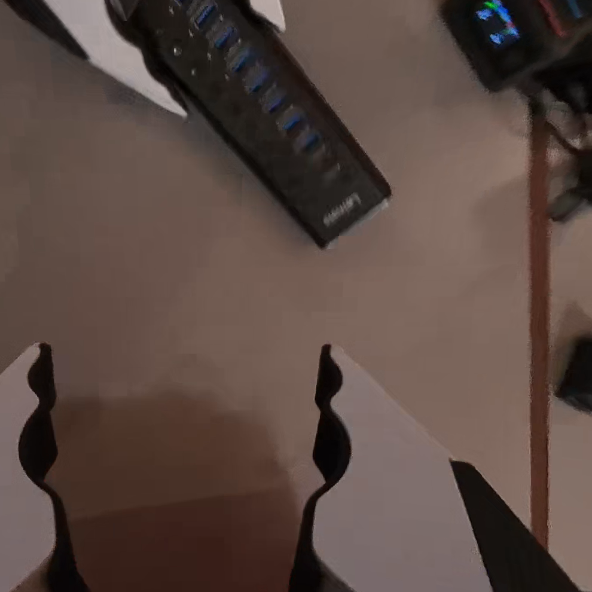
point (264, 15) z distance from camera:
26.6 cm
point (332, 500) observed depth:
8.0 cm
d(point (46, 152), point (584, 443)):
48.4 cm
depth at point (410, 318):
38.0 cm
